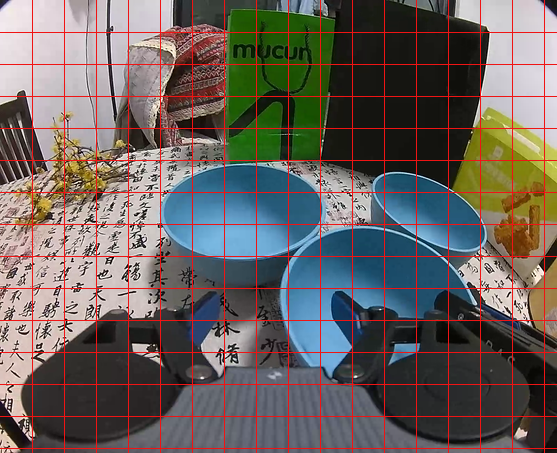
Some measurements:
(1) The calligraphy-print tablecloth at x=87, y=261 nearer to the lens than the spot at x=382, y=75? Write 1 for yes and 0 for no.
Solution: 1
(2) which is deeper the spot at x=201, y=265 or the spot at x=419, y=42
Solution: spot at x=419, y=42
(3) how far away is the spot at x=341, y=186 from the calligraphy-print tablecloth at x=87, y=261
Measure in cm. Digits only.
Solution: 39.4
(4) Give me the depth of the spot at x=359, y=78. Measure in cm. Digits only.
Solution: 36.9
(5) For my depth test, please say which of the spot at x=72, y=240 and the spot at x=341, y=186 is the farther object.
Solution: spot at x=341, y=186
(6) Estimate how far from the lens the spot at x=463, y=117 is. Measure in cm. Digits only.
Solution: 31.9
